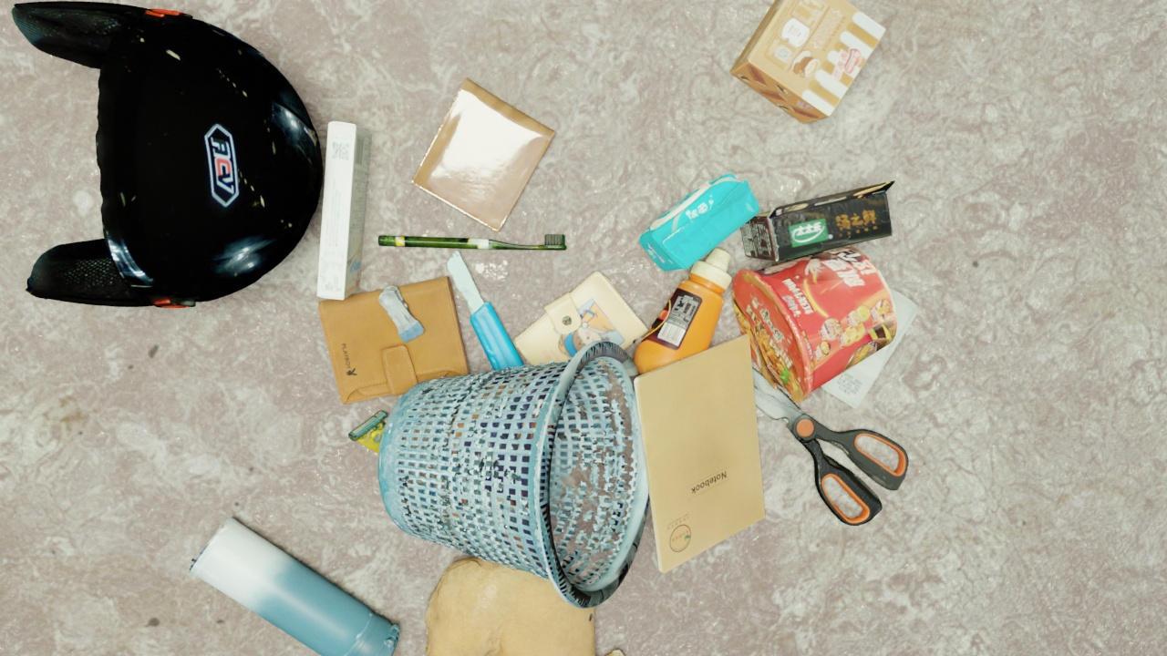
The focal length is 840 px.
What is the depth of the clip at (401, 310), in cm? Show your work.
Opposite edges: (383, 289), (416, 338)
Actual size: about 5.7 cm
Size in pixels = sqrt((416 - 383)^2 + (338 - 289)^2) = 59 px
Depth = focal length * actual size / size in pixels = 840 * 5.7 / 59 = 81.2 cm
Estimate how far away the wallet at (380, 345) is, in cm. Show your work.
Opposite edges: (328, 352), (459, 326)
Actual size: about 13.3 cm
Size in pixels = sqrt((459 - 328)^2 + (352 - 326)^2) = 134 px
Depth = focal length * actual size / size in pixels = 840 * 13.3 / 134 = 83.4 cm
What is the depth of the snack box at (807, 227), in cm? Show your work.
Opposite edges: (743, 242), (889, 208)
Actual size: about 14.2 cm
Size in pixels = sqrt((889 - 743)^2 + (242 - 208)^2) = 150 px
Depth = focal length * actual size / size in pixels = 840 * 14.2 / 150 = 79.5 cm
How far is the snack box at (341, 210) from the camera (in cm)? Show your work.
Opposite edges: (351, 123), (338, 300)
Actual size: about 16.6 cm
Size in pixels = sqrt((351 - 338)^2 + (300 - 123)^2) = 177 px
Depth = focal length * actual size / size in pixels = 840 * 16.6 / 177 = 78.8 cm
